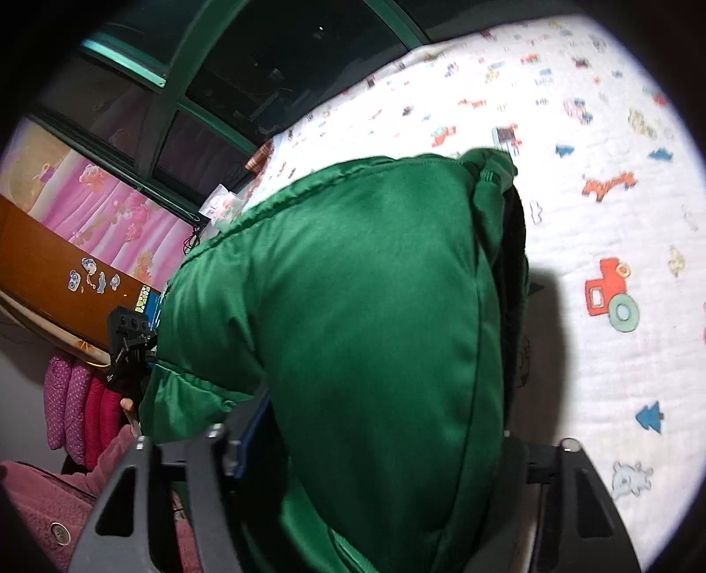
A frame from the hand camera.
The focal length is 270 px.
Along the camera's viewing axis, the spot at pixel (400, 123) is 318 mm out.
The camera is separated from the spot at pixel (268, 179) by 613 mm.
In the real scene, the spot at pixel (400, 123) and the spot at pixel (333, 98) are separated by 360 mm, point to point.
From the look of it, the spot at pixel (580, 239) is 120 mm from the camera.
The distance between the lens and the spot at pixel (303, 377) is 75 mm.
For the spot at pixel (478, 468) versus the spot at pixel (241, 88), the deeper object is the spot at pixel (241, 88).
Measured from the camera, the spot at pixel (333, 98) is 542 mm away.
In the real scene, the spot at pixel (268, 179) and the spot at pixel (303, 377) are separated by 663 mm, point to point.
